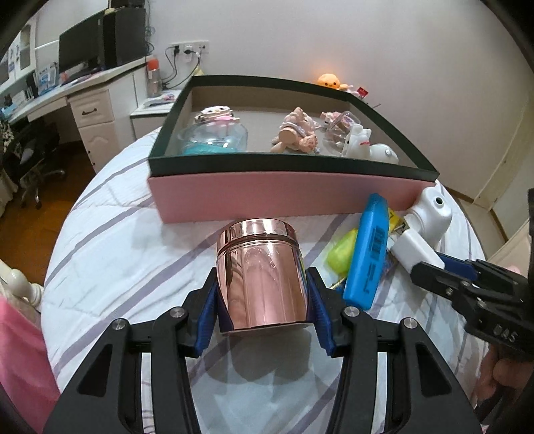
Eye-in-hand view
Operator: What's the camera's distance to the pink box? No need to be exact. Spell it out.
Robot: Fifteen centimetres.
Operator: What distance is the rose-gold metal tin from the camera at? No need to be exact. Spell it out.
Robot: Nine centimetres.
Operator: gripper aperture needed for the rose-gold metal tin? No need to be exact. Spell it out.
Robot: Four centimetres.
